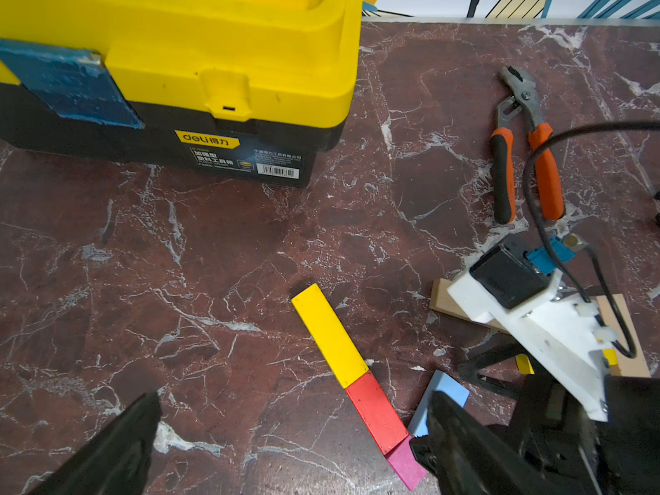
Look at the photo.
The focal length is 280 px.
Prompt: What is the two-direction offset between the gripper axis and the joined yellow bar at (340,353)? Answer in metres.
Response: 0.046 m to the right / 0.113 m down

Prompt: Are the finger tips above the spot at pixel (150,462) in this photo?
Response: yes

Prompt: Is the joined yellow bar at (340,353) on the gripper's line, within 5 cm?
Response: no

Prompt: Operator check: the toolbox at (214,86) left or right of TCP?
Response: left

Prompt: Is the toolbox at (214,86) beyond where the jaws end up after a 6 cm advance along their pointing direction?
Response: yes

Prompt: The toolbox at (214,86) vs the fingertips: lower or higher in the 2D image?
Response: higher

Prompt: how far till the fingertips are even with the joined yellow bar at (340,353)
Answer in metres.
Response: 0.129 m

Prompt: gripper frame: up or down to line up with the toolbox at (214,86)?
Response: up

